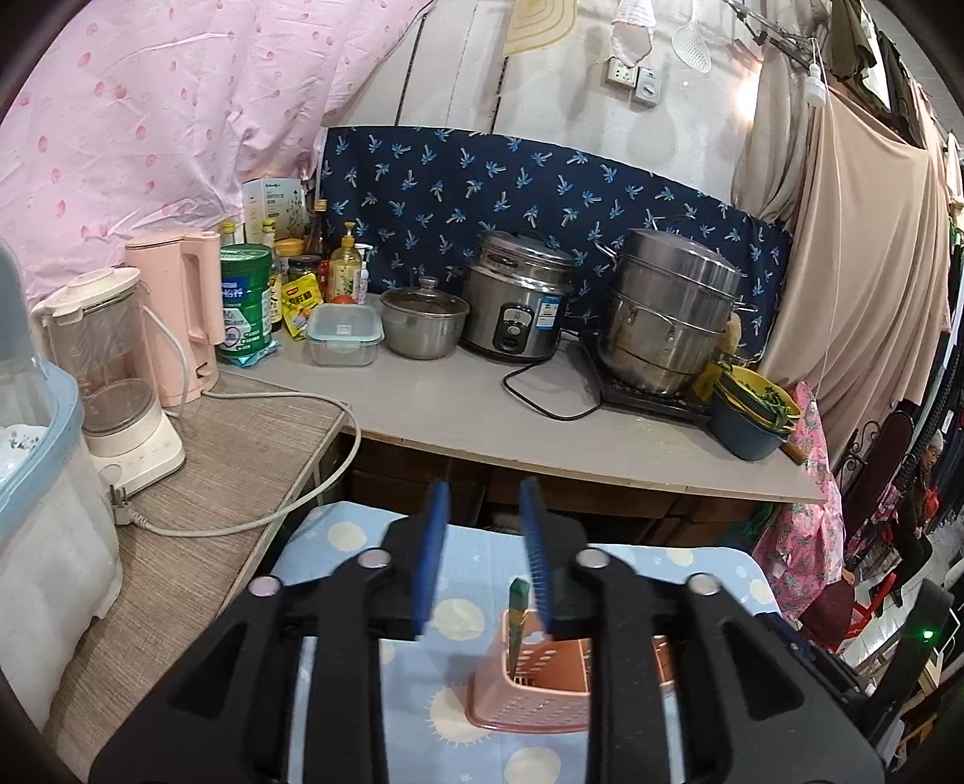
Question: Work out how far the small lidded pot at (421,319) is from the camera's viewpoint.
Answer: 70.9 cm

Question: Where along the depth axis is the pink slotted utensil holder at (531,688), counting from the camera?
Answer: 16.6 cm

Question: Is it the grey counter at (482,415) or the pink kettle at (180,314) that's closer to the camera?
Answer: the pink kettle

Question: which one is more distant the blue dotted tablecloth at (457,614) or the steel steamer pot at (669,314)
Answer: the steel steamer pot

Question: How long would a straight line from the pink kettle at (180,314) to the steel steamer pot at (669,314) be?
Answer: 81.7 cm

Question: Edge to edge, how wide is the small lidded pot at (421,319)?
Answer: 17.4 cm

